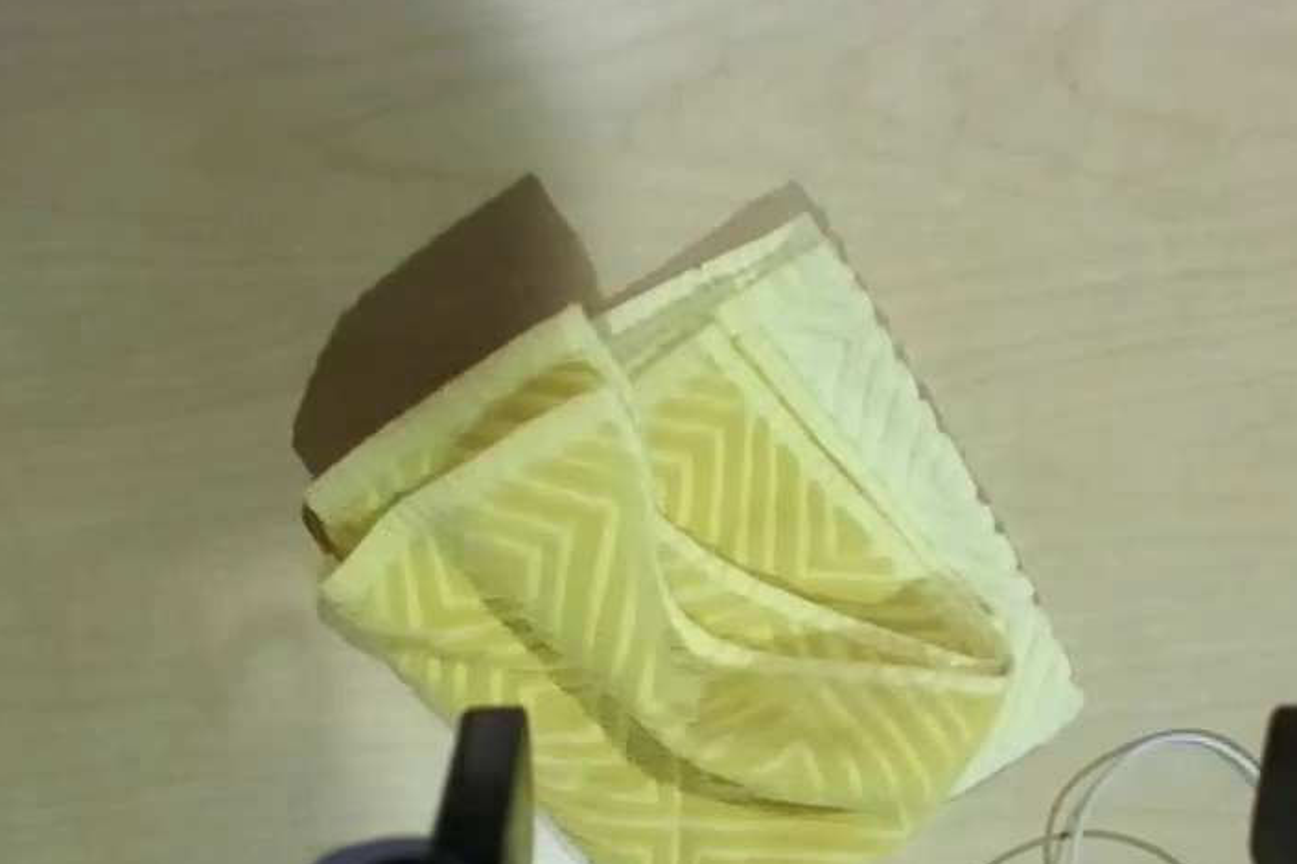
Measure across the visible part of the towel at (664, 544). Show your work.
True span ≈ 20.8 cm
Edge pixels: (513, 341), (891, 849)
Apparent span = √((891 − 513)² + (849 − 341)²) = 633 px
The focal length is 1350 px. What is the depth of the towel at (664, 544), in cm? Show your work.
Distance from the camera = focal length × true span ÷ apparent span = 1350 × 20.8 ÷ 633 = 44.4 cm
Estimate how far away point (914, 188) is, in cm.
45.2
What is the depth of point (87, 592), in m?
0.441
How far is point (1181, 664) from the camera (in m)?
0.512
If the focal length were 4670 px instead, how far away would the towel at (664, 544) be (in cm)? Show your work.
Distance from the camera = focal length × true span ÷ apparent span = 4670 × 20.8 ÷ 633 = 153.5 cm
